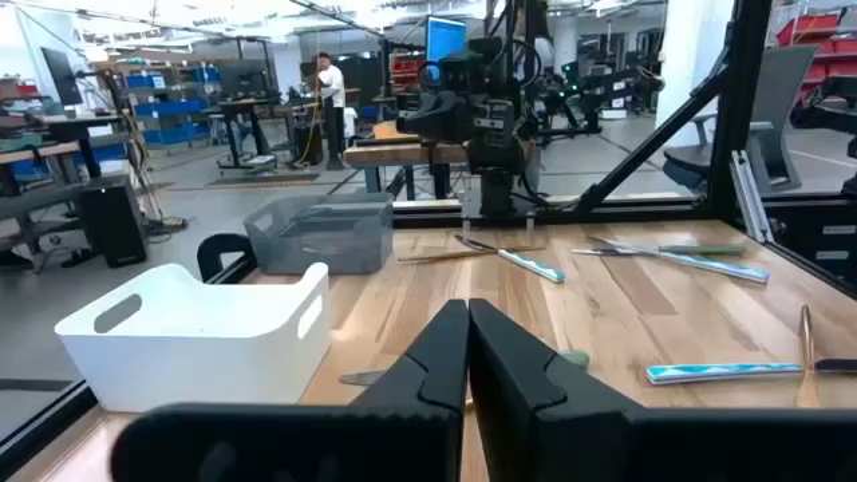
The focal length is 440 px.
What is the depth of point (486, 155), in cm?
67.9
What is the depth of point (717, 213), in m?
0.68
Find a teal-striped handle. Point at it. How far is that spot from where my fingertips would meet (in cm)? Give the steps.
Where the fingertips would meet: at (472, 321), depth ≈ 11.0 cm
Teal-striped handle: at (664, 374), depth ≈ 34.0 cm
Ahead = object depth − fingertip depth = 34.0 − 11.0 = 23.0 cm
Right of the fingertips ≈ 17.4 cm
Down from the fingertips ≈ 8.2 cm
Straight-line distance = √(ahead² + right² + down²) = √(23.0² + 17.4² + 8.2²) = 30.0 cm
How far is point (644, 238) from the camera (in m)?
0.63
